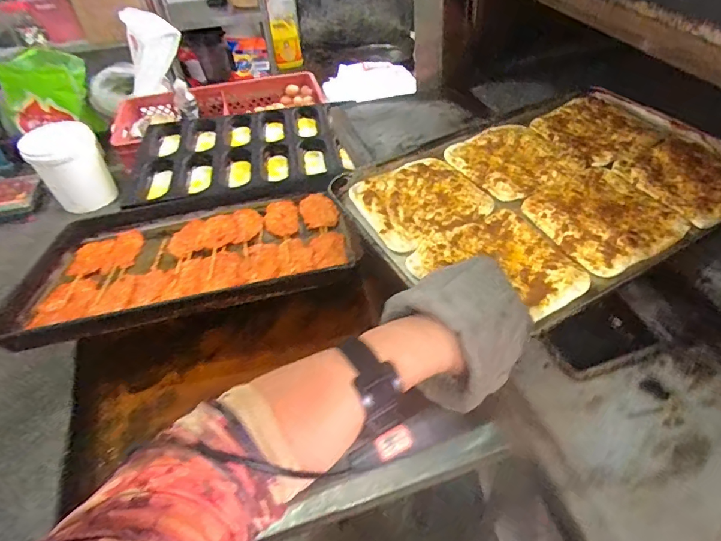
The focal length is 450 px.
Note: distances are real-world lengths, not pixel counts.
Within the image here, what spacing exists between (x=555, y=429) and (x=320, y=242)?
0.562 meters

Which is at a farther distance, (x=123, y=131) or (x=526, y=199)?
(x=123, y=131)

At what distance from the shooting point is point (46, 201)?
7.955 feet

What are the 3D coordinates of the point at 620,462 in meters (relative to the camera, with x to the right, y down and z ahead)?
(0.244, 0.180, 0.408)

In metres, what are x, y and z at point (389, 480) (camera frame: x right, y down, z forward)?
(0.042, 0.290, 0.623)

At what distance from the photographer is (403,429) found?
0.364m

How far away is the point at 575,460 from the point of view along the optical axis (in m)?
0.411

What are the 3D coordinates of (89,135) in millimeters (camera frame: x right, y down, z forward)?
(-1356, -682, 2392)

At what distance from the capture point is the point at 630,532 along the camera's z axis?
1.199 feet

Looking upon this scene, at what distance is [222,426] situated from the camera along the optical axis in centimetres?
31.9

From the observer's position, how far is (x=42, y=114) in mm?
2291

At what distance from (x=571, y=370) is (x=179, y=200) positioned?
3.069 feet

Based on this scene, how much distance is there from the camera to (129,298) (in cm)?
82.4

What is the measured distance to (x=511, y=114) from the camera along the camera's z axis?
2.765 ft

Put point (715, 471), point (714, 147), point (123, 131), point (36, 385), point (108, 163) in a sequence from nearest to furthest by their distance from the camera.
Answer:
point (715, 471) → point (714, 147) → point (123, 131) → point (36, 385) → point (108, 163)

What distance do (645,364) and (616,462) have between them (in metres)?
0.123

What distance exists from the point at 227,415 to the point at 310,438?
0.061 meters

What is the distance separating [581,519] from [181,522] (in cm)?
32.3

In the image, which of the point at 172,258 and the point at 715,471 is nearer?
the point at 715,471

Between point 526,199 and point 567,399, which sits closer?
point 567,399

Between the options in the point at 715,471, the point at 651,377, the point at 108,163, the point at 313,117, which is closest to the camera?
the point at 715,471

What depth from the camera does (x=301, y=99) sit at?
160.9 cm

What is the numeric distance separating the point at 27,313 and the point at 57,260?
16.7cm
